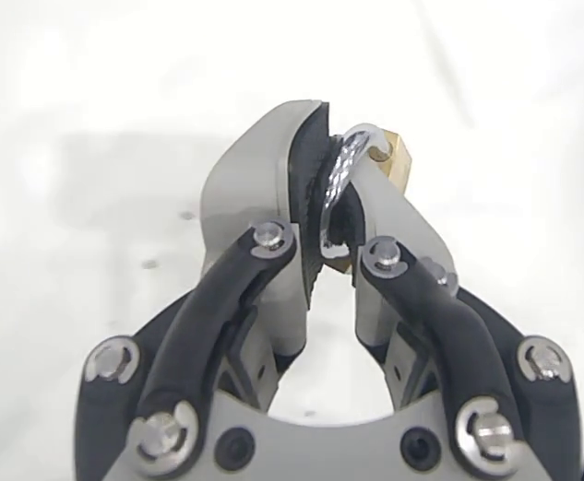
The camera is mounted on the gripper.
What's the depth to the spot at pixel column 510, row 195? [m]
roughly 0.232 meters
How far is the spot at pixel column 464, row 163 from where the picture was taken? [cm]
roughly 21.9 centimeters
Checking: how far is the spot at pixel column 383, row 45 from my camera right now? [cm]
roughly 19.2 centimeters
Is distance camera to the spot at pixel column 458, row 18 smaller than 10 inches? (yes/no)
yes
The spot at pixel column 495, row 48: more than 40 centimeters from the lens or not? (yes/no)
no
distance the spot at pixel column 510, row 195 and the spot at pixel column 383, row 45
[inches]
roughly 4.3 inches
